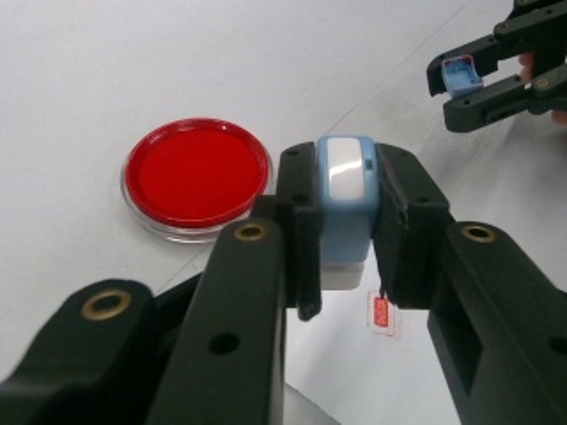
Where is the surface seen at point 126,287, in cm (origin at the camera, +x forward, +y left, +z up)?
(6.6, 2.6, -1.2)

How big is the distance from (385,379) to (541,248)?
128 millimetres

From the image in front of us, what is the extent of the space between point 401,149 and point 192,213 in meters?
0.12

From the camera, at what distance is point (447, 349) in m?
0.07

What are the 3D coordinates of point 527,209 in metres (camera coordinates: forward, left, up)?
(0.228, -0.154, 0.002)

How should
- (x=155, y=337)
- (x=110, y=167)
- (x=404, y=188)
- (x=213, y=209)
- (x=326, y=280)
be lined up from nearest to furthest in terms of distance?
(x=155, y=337), (x=404, y=188), (x=326, y=280), (x=213, y=209), (x=110, y=167)

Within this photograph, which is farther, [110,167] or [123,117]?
[123,117]

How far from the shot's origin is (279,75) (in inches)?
11.35

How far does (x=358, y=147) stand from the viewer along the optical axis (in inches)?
4.18

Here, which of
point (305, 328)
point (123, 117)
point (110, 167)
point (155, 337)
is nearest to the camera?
point (155, 337)

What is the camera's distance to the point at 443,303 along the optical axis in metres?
0.08

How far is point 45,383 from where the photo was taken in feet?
0.16

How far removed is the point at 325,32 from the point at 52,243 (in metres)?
0.26

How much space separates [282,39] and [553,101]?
21.1cm

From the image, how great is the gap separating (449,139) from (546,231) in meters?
0.09

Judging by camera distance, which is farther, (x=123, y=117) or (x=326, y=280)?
(x=123, y=117)

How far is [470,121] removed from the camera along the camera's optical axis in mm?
194

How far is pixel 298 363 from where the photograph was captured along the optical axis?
0.548ft

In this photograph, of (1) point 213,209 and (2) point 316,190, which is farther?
(1) point 213,209

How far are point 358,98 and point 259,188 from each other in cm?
12.4

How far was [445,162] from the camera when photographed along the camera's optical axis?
0.25m

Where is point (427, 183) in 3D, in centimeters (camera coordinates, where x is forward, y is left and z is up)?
(9.0, -3.5, 0.7)

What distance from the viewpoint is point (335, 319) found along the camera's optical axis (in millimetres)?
180
